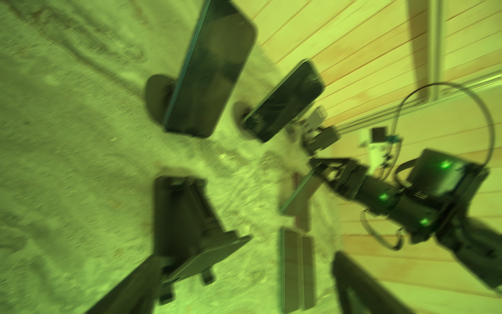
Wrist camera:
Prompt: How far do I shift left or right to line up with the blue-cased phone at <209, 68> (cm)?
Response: Left 4.1cm.

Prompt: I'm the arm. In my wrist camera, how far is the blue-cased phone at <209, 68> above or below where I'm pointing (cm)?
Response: Up 8.5cm.

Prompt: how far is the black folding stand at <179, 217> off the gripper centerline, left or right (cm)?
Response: Left 8.5cm.

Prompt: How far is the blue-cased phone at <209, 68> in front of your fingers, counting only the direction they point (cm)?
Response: 15.6cm.

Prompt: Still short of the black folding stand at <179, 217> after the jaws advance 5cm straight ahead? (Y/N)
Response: Y.

